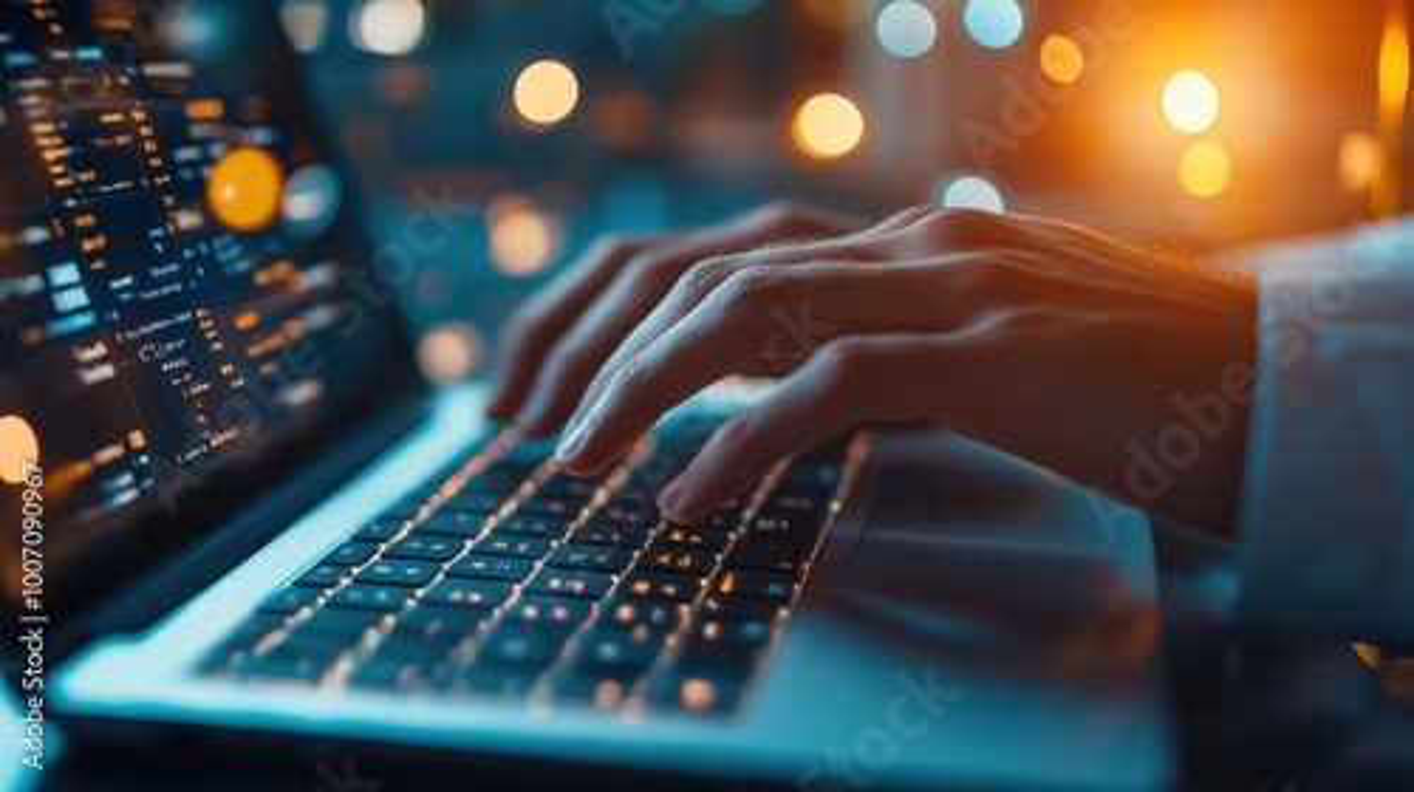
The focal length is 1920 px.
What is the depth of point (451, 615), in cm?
41.3
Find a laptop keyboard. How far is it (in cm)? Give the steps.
Position in the image: (552, 584)
Endpoints: (202, 663), (818, 538)
Apparent size = √((818 − 202)² + (663 − 538)²) = 629 px
True size ≈ 14.0 cm
Depth = focal length × true size / apparent size = 1920 × 14.0 / 629 = 42.7 cm
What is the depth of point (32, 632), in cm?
40.2
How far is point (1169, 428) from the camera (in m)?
0.439
